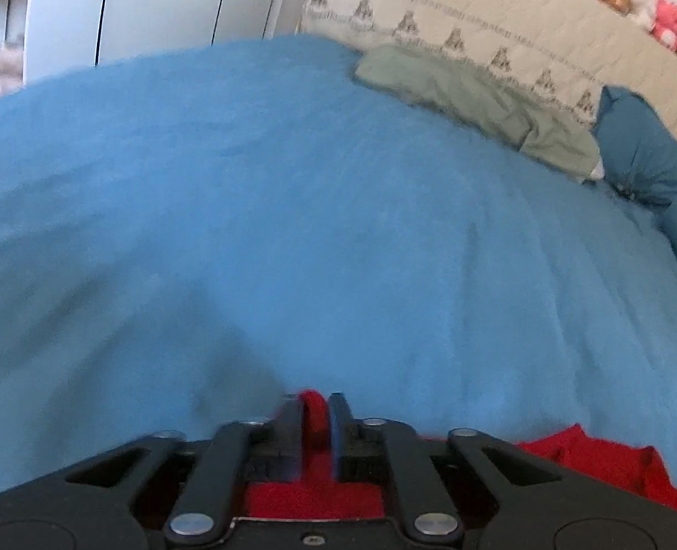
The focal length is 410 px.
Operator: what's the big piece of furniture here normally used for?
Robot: It's a bed, used for sleeping and resting.
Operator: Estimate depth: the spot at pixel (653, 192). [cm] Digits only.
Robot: 94
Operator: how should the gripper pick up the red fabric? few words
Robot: pinch a raised fold, lift gently
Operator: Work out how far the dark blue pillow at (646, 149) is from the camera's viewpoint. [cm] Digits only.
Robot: 95
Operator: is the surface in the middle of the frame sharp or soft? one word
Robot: Soft
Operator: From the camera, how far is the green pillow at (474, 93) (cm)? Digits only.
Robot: 88
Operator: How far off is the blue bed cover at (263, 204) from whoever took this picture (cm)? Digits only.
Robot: 34
